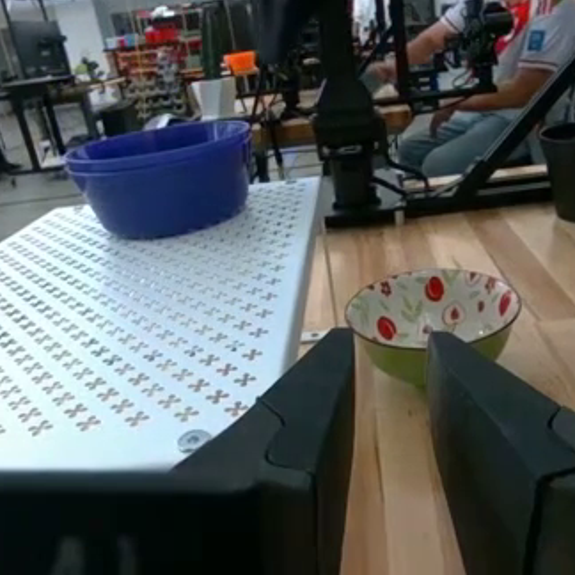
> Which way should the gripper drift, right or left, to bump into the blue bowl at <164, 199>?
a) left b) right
a
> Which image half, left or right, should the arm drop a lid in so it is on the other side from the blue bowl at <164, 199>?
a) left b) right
b
